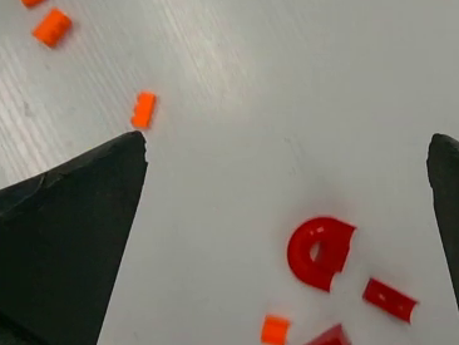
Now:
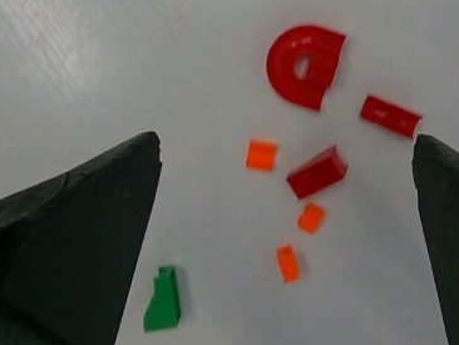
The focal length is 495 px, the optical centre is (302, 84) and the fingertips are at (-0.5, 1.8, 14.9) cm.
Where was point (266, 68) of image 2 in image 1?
[286, 252]
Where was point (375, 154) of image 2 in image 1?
[376, 337]
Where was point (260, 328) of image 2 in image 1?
out of view
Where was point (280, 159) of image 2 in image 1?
[291, 335]
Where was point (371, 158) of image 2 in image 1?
[373, 340]
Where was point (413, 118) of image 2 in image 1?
[409, 303]
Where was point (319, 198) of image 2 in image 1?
out of view
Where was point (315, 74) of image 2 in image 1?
[326, 258]
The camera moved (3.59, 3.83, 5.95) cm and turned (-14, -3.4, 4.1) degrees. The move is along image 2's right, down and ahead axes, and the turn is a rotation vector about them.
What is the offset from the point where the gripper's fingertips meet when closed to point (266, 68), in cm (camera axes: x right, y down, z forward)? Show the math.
Same point in image 1: (286, 252)
Lens distortion: small
With the camera's turn undone = (286, 252) rotated by (14, 3.4, -4.1) degrees = (323, 125)
Shift in x = 323 - 266 = 57 px
Pixels from centre = 323 - 302 = 21 px
Depth = (focal length * move right - pixels from centre * move ahead) / shift = (495 * 3.59 - 21 * 5.95) / 57 = (1777.05 - 124.95) / 57 = 1652.1 / 57 = 29.0 cm
Right of the camera = (x - centre x) * depth / focal length = (266 - 302) * 29.0 / 495 = -2.1 cm
Down from the camera = (y - centre y) * depth / focal length = (68 - 84) * 29.0 / 495 = -0.9 cm
Offset = (right, down, depth) - fingertips = (-2.1, -0.9, 29.0) - (-0.5, 1.8, 14.9) = (-1.6, -2.7, 14.1) cm
Between the fingers? no
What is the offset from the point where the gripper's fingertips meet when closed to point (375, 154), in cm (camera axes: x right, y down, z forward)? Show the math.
Same point in image 1: (376, 337)
Lens distortion: small
With the camera's turn undone = (376, 337) rotated by (14, 3.4, -4.1) degrees = (411, 195)
Shift in y = 195 - 154 = 41 px
Pixels from centre = 195 - 84 = 111 px
Depth = (focal length * move down - pixels from centre * move ahead) / shift = (495 * 3.83 - 111 * 5.95) / 41 = (1895.85 - 660.45) / 41 = 1235.4 / 41 = 30.1 cm
Right of the camera = (x - centre x) * depth / focal length = (375 - 302) * 30.1 / 495 = 4.4 cm
Down from the camera = (y - centre y) * depth / focal length = (154 - 84) * 30.1 / 495 = 4.3 cm
Offset = (right, down, depth) - fingertips = (4.4, 4.3, 30.1) - (-0.5, 1.8, 14.9) = (4.9, 2.5, 15.2) cm
Between the fingers? no
